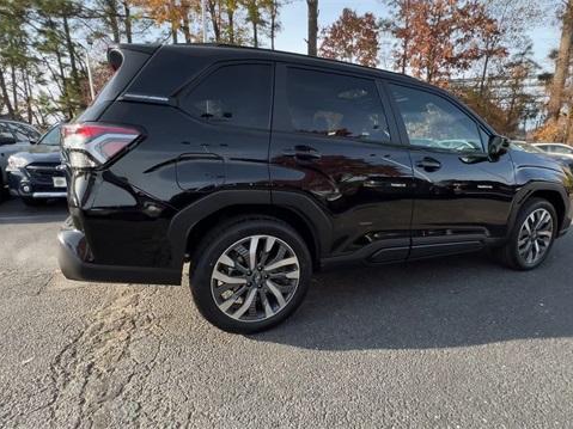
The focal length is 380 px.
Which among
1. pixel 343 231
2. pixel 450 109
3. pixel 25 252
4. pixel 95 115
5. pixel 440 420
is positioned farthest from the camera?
pixel 25 252

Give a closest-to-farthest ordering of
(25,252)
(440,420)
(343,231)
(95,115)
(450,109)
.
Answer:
(440,420) → (95,115) → (343,231) → (450,109) → (25,252)

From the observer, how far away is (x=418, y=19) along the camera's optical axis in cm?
1417

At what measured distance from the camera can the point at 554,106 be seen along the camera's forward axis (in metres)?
17.4

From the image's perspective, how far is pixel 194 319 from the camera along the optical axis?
2.85 m

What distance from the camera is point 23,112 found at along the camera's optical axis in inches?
1160

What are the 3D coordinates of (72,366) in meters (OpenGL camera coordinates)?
(-1.27, -0.91, -2.35)

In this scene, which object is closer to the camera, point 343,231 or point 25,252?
point 343,231

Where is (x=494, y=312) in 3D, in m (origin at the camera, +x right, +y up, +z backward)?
(1.68, -0.79, -2.92)

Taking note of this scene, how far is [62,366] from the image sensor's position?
7.72ft

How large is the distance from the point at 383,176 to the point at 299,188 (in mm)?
695

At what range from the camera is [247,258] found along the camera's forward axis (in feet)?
8.47

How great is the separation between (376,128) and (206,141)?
1.31 meters

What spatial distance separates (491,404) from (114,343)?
235 cm

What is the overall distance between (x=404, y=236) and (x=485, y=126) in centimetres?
137

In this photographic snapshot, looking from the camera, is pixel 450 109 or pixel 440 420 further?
pixel 450 109

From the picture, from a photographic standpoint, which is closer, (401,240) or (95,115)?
(95,115)

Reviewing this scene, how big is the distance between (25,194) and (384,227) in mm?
5870

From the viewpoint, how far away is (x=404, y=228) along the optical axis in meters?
3.02

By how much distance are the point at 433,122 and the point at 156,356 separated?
2829 millimetres

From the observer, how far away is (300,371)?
7.46 ft

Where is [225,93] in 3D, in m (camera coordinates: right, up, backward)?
(-0.39, 0.78, -2.47)

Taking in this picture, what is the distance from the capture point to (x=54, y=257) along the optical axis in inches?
167
